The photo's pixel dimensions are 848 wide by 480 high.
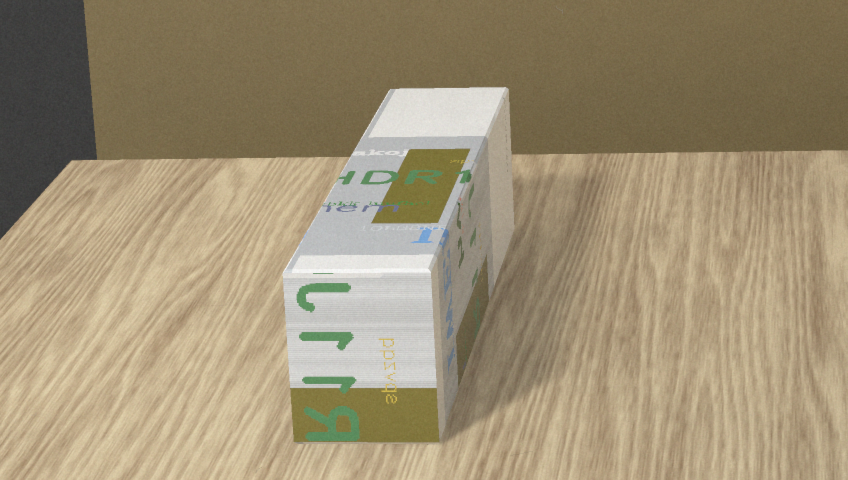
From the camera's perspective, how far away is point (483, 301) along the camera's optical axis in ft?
2.671

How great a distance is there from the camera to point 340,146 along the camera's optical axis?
3.521 feet

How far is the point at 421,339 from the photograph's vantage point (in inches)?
28.08

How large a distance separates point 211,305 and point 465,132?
91 millimetres

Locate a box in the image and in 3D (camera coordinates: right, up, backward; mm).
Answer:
(400,269), at (-6, -7, -709)

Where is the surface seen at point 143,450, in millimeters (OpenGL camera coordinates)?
(-72, -54, -728)

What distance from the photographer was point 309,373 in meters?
0.720

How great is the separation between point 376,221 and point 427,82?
317 millimetres

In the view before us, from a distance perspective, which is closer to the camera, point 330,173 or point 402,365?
point 402,365

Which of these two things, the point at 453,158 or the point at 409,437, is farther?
the point at 453,158

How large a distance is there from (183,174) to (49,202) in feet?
0.166

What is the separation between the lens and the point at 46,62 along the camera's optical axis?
452.7cm

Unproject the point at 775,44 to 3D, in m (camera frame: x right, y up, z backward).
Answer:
(0.129, 0.072, -1.040)

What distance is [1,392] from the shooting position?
30.52 inches

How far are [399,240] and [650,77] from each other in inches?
13.22

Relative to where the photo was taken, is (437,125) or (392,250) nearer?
(392,250)

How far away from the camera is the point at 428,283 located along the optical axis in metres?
0.709

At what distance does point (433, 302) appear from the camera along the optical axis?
712mm
